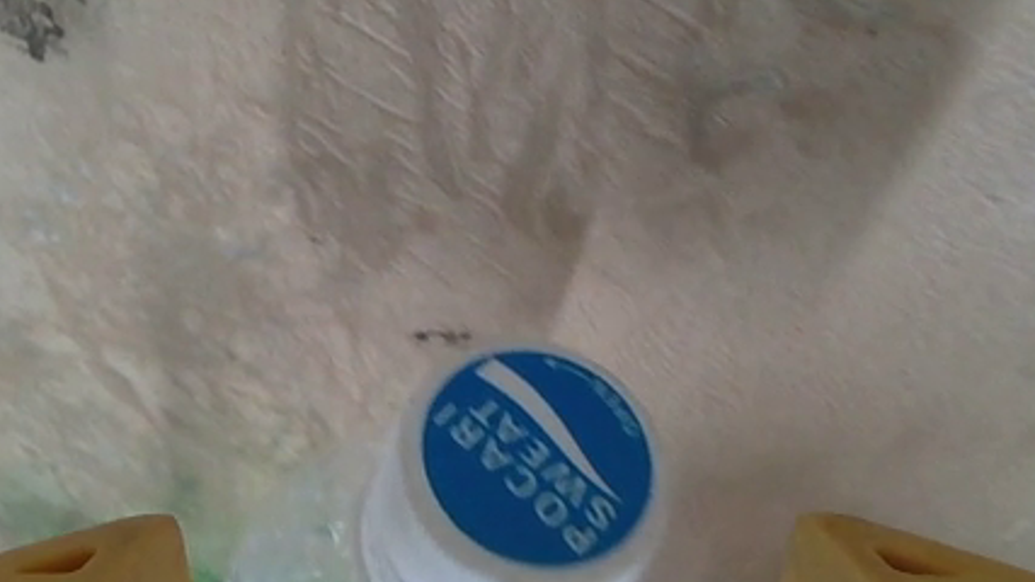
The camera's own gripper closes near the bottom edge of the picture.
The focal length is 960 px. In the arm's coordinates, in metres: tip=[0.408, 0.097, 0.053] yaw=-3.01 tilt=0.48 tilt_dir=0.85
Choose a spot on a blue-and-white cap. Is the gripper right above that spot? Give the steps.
Blue-and-white cap: at (519, 491)
Spot straight below the gripper: (486, 559)
Offset right in the picture ≈ 0.002 m
Offset up in the picture ≈ 0.009 m
Picture right, in the arm's axes = (cos(yaw), sin(yaw)) = (cos(-3.01), sin(-3.01)) = (-0.991, -0.131)
Picture up, in the arm's axes = (-sin(yaw), cos(yaw)) = (0.131, -0.991)
Move = offset right × picture right + offset up × picture up = 0.002 × (-0.991, -0.131) + 0.009 × (0.131, -0.991) = (-0.001, -0.009) m
New position = tip + move = (0.408, 0.097) + (-0.001, -0.009) = (0.407, 0.088) m
Length of the move = √((-0.001)² + (-0.009)²) = 0.009 m
Lined up (within 0.02 m)? 0.009 < 0.02, so yes
